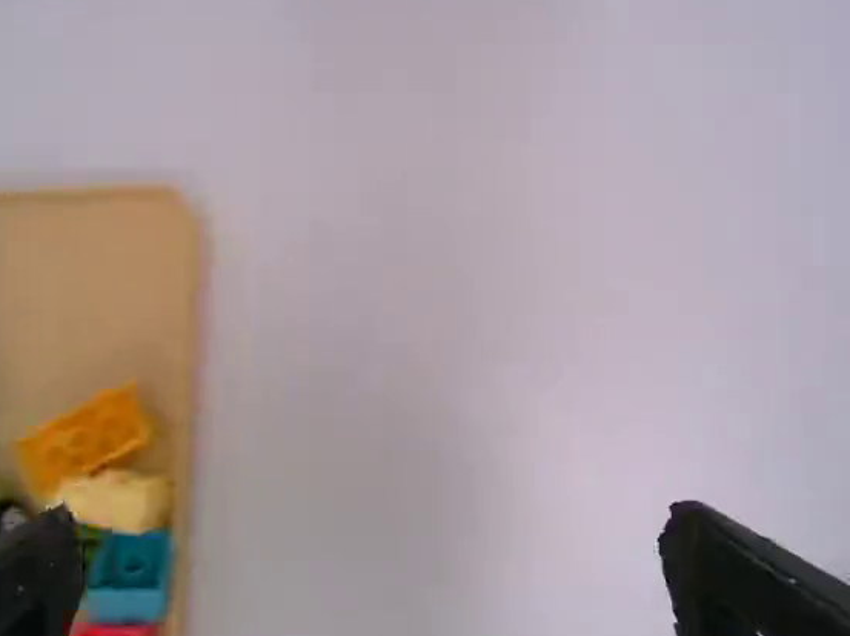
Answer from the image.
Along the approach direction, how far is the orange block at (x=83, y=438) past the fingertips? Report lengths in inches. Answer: 6.7 inches.
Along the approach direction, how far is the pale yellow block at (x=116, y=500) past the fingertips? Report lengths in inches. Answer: 5.7 inches.
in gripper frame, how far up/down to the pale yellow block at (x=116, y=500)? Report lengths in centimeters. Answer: Down 12.5 centimeters.
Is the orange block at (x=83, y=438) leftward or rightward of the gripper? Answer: Left.
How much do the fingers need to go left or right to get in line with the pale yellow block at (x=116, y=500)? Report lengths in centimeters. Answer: Left 12.0 centimeters.
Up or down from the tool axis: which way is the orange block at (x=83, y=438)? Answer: Down.
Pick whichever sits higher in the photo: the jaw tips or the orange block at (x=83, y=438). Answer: The orange block at (x=83, y=438).
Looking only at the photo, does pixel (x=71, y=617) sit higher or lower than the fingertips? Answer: Lower.
